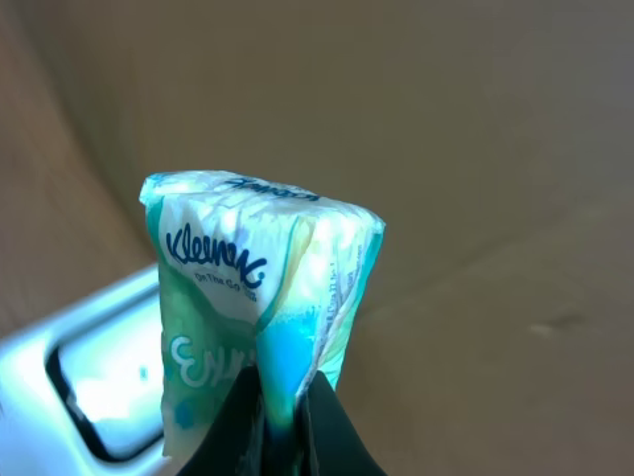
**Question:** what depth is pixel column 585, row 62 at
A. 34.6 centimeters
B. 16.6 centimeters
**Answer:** B

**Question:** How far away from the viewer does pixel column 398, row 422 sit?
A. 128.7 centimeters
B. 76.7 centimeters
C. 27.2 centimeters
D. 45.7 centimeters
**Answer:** C

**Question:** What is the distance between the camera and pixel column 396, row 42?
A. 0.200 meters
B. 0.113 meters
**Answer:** A

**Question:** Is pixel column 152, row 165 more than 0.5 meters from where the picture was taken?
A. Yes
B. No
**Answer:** B

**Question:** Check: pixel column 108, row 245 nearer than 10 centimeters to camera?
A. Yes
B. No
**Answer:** B

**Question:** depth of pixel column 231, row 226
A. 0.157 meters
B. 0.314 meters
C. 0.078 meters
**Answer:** C

